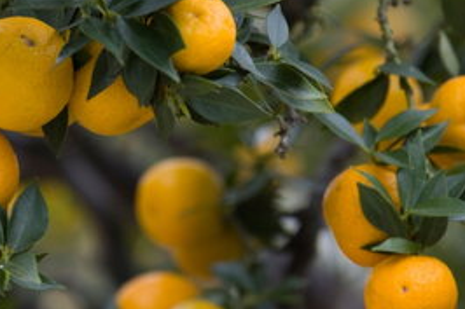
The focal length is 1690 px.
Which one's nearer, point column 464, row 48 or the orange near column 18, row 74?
The orange near column 18, row 74.
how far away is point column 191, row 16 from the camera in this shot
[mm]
767 millimeters.
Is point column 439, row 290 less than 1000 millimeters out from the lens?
Yes.
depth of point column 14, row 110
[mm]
792 millimeters.
